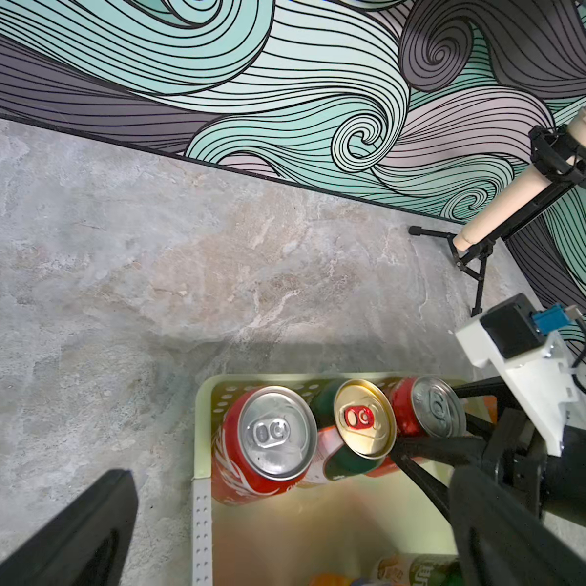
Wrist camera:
[INFO] finger-to-back-row red can at (432,406) gap: 205 mm.
